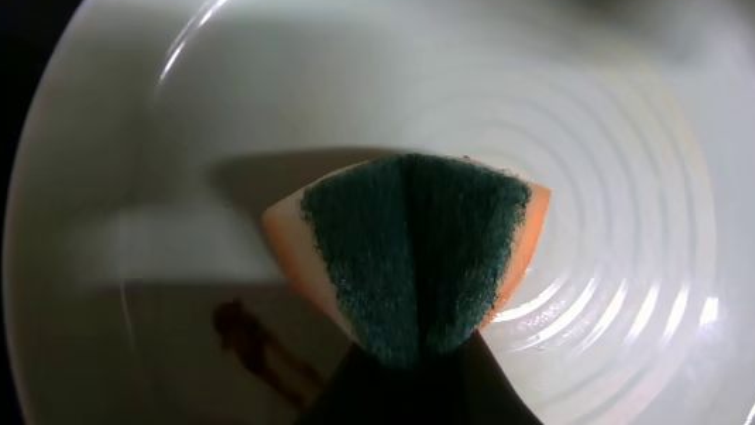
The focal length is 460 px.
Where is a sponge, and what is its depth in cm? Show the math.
Location: (405, 236)
Edges: (344, 169), (497, 307)
Size in the image = sqrt((497 - 344)^2 + (307 - 169)^2) = 206 px
Physical size ≈ 3.8 cm
Distance from the camera = focal length * physical size / size in the image = 460 * 3.8 / 206 = 8.5 cm
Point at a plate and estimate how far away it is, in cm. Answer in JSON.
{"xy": [577, 51], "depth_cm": 12.6}
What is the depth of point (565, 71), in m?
0.125
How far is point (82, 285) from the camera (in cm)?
9.8
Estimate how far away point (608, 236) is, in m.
0.118
